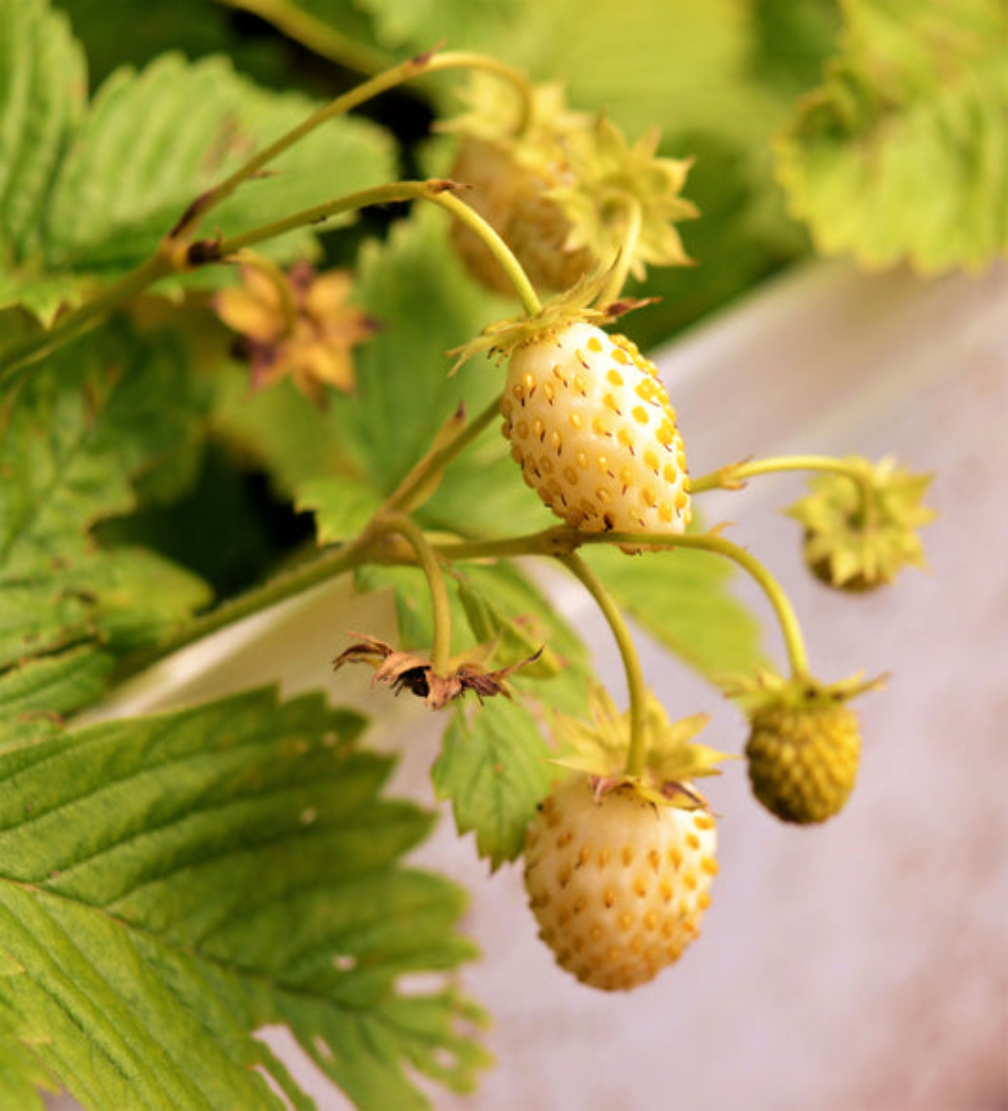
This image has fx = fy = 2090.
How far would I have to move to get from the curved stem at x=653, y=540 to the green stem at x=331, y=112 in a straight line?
Close to 0.040m.
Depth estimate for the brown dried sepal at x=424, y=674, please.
The brown dried sepal at x=424, y=674 sits about 0.143m away.
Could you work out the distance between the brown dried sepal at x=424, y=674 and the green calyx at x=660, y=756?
That's roughly 0.024m.
